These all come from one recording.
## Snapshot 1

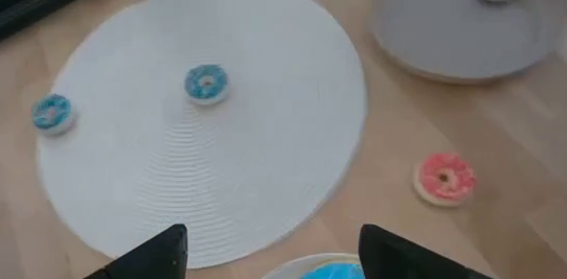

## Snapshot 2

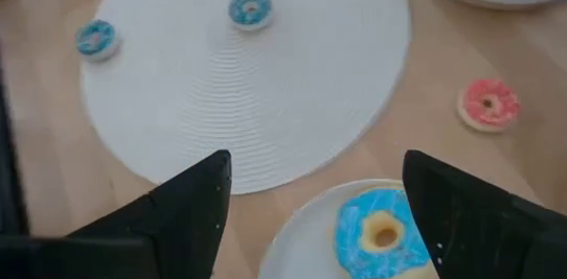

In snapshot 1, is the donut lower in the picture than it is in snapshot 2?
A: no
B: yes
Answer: B
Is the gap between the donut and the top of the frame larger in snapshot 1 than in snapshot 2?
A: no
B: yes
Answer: B
